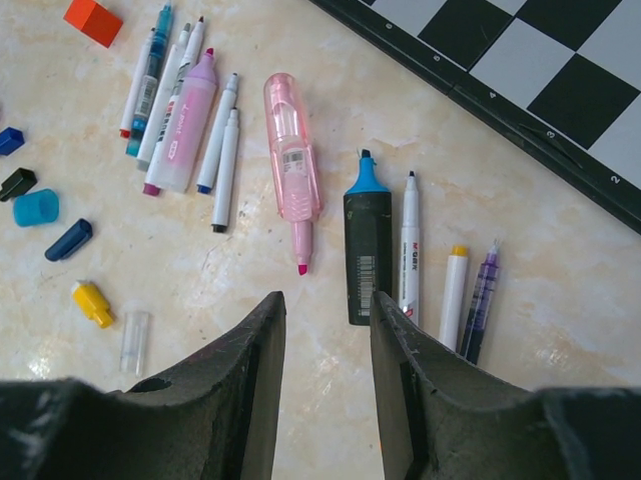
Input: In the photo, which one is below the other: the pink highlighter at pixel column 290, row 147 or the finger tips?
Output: The finger tips
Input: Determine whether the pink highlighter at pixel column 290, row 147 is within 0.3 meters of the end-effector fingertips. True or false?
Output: True
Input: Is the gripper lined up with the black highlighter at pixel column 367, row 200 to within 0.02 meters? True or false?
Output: False
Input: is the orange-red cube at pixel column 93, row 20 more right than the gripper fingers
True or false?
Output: False
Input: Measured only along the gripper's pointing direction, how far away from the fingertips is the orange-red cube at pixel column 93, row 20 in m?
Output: 0.257 meters
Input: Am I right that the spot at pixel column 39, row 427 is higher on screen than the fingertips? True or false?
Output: False
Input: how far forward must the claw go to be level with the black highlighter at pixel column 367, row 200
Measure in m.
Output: 0.092 meters
